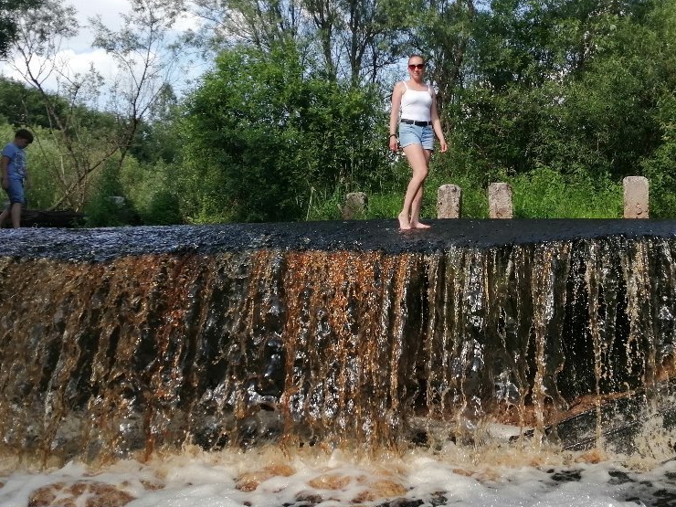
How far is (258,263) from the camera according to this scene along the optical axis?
503 centimetres

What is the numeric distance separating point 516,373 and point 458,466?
2.32ft

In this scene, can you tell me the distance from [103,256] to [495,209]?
250 inches

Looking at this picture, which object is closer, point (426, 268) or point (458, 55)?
point (426, 268)

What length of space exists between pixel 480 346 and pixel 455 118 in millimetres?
13036

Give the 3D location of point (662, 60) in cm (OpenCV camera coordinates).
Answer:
(630, -374, 1368)

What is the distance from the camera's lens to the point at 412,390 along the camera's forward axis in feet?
15.0

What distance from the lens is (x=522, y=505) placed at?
3.54 metres

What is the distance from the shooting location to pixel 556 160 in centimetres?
1496

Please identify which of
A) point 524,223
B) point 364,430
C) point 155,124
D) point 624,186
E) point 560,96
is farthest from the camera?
point 155,124

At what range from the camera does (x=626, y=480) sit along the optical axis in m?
3.83

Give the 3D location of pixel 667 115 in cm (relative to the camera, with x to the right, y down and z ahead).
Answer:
(613, -257, 1318)

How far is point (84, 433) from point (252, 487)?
1285 millimetres

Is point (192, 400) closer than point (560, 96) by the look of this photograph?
Yes

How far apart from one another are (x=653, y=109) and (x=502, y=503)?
12.2m

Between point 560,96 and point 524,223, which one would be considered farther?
point 560,96

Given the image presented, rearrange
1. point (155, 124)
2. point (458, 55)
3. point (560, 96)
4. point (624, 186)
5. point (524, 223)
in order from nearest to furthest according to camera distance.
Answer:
point (524, 223)
point (624, 186)
point (560, 96)
point (458, 55)
point (155, 124)

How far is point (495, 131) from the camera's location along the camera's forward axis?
16249 mm

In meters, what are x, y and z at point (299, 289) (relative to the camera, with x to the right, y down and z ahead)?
(-0.26, 0.24, 4.91)

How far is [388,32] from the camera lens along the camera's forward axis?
25.4 m

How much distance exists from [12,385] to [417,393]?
263 cm

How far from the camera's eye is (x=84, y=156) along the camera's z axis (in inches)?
820

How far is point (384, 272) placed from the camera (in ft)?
15.8
